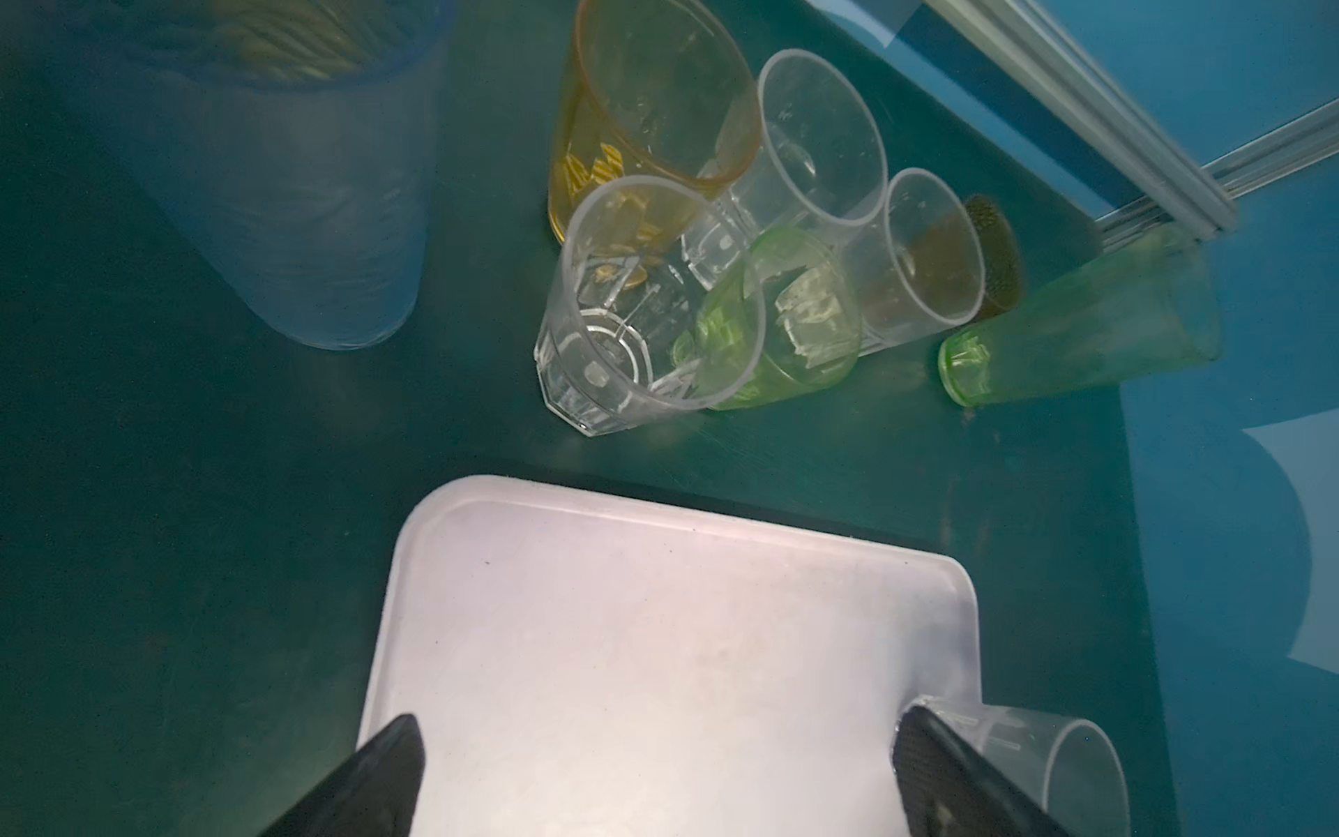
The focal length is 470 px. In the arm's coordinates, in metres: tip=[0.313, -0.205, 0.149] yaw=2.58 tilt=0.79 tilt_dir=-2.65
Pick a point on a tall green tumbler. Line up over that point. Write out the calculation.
Tall green tumbler: pixel (1127, 318)
Spot straight below the gripper: (520, 636)
Offset right in the image ≈ 0.327 m
Offset up in the image ≈ 0.166 m
Image right, in the arm's axes = (cos(yaw), sin(yaw)) = (cos(2.58), sin(2.58)) = (-0.846, 0.533)
Image up, in the arm's axes = (-sin(yaw), cos(yaw)) = (-0.533, -0.846)
Move = offset right × image right + offset up × image up = 0.327 × (-0.846, 0.533) + 0.166 × (-0.533, -0.846) = (-0.365, 0.034) m
Goal = tip + move = (0.313, -0.205) + (-0.365, 0.034) = (-0.052, -0.171) m
Length of the move = √((-0.365)² + 0.034²) = 0.367 m
Lined up to begin with (within 0.02 m)? 0.367 ≥ 0.02, so no
